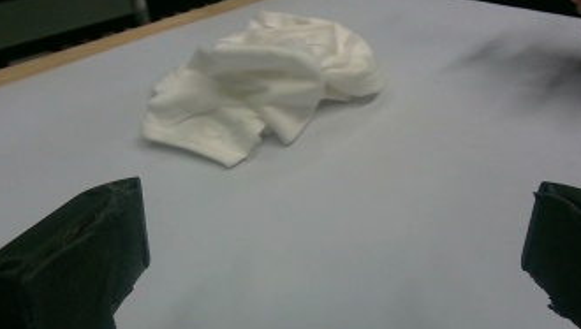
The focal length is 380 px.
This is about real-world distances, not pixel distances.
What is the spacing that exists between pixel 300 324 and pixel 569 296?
0.119 meters

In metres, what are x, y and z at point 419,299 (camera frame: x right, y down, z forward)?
(0.062, 0.065, 0.180)

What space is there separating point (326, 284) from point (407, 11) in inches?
17.87

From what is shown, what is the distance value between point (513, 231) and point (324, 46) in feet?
0.606

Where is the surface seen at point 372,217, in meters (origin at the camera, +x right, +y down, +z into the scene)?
(0.048, 0.031, 0.224)

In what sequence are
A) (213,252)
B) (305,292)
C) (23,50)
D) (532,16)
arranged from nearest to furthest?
(305,292), (213,252), (532,16), (23,50)

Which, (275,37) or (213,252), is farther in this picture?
(275,37)

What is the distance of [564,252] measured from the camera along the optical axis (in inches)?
2.93

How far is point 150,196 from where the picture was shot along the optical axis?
24.2 cm

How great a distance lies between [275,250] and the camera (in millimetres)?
206

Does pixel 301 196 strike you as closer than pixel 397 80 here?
Yes

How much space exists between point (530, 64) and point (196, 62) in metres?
0.333

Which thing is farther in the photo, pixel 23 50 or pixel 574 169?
pixel 23 50

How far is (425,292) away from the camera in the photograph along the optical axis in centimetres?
18.2

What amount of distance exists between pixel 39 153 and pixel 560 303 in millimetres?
316

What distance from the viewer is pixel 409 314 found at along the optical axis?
0.174 metres

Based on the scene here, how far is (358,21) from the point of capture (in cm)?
49.4

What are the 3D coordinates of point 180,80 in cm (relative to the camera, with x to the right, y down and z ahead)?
(-8.2, -6.3, 29.2)

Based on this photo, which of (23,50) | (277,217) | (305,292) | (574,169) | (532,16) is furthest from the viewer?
(23,50)

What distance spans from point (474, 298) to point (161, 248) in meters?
0.163

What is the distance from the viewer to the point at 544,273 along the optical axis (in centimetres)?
8.0

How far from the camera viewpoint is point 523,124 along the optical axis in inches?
11.82

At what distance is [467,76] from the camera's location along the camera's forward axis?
1.206 ft
